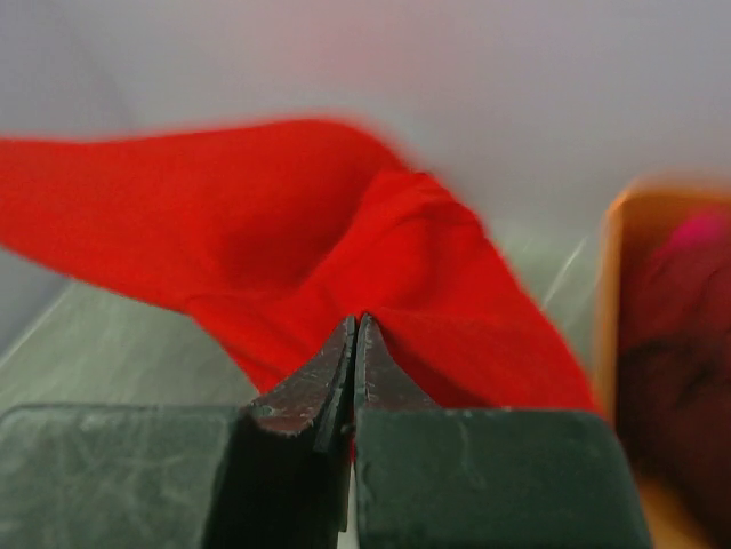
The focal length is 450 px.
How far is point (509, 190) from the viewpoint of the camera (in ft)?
2.036

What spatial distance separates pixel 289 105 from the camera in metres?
0.657

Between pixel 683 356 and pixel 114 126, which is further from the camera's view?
pixel 114 126

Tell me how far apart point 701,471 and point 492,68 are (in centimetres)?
44.0

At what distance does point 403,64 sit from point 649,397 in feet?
1.479

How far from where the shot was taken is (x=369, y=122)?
624 millimetres

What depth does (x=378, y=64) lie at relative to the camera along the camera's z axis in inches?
21.62

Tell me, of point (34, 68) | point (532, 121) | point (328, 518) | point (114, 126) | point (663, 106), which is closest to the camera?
point (328, 518)

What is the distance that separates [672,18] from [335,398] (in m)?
0.488

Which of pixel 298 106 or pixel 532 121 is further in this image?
pixel 298 106

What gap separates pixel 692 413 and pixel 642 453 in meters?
0.058

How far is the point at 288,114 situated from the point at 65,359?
49.5 cm

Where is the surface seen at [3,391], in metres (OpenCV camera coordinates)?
(-0.539, 0.173, 0.645)

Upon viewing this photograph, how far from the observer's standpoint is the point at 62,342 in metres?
0.686

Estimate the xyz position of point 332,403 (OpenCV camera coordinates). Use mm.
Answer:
(-8, 24, 81)

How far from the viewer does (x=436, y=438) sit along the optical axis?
0.106 feet

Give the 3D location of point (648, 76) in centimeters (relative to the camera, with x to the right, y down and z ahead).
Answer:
(27.3, -19.5, 44.3)

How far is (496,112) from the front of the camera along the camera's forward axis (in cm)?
53.8

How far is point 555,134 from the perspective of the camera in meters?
0.530

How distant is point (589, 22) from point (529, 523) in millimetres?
512

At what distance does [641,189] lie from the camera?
493 mm

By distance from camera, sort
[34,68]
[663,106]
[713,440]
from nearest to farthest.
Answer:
[713,440]
[663,106]
[34,68]

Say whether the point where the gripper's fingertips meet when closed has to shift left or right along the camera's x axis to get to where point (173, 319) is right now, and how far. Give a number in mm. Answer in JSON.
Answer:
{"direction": "left", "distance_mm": 303}

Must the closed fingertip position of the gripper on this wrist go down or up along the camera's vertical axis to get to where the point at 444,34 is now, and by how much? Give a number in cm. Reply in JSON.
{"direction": "up", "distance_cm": 27.9}

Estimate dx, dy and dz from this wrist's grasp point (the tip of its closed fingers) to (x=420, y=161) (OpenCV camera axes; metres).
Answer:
(0.071, -0.176, 0.493)

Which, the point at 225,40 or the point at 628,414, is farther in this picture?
the point at 225,40

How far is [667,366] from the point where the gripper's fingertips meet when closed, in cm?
41.8
